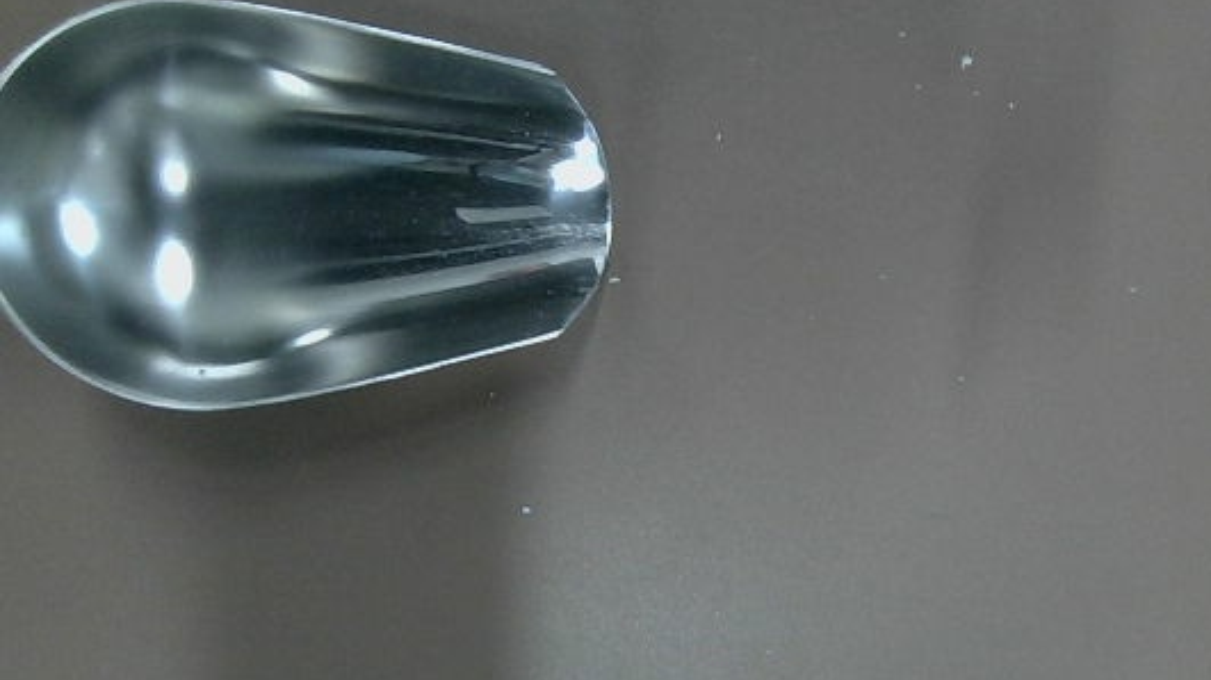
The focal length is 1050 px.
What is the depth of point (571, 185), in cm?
29.0
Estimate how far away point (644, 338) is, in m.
0.30
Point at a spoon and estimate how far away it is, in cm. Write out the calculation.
Location: (265, 204)
Edges: (305, 14), (305, 395)
Size in pixels = 395 − 14 = 381 px
Real size ≈ 9.5 cm
Depth = focal length × real size / size in pixels = 1050 × 9.5 / 381 = 26.2 cm
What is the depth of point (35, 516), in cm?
30.4
